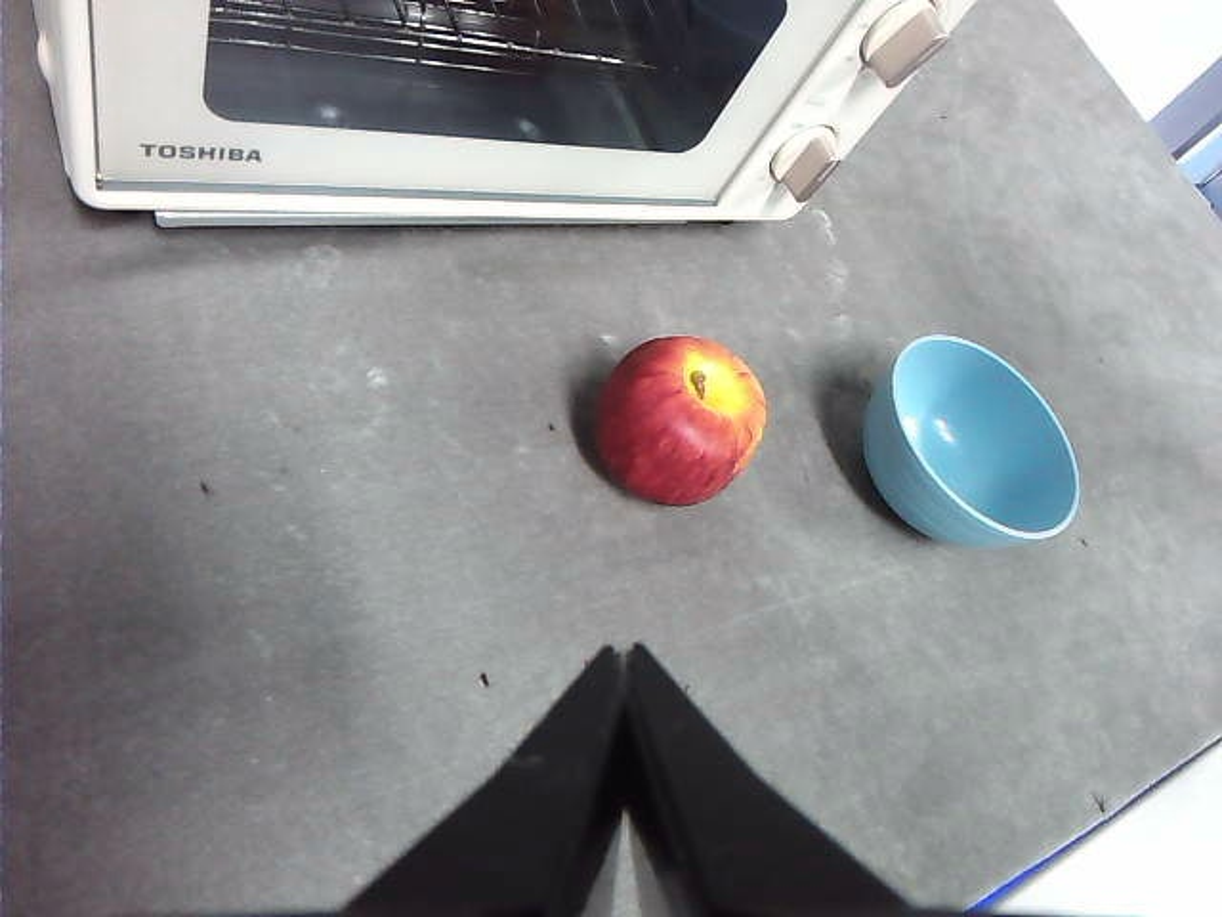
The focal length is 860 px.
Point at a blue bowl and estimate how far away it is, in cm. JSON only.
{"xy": [969, 440], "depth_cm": 51.3}
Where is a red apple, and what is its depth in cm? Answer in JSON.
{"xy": [682, 421], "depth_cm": 36.3}
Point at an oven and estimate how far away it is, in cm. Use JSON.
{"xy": [459, 98], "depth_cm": 35.5}
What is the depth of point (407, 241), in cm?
42.2
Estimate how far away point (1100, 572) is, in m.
0.535
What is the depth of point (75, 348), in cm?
32.7
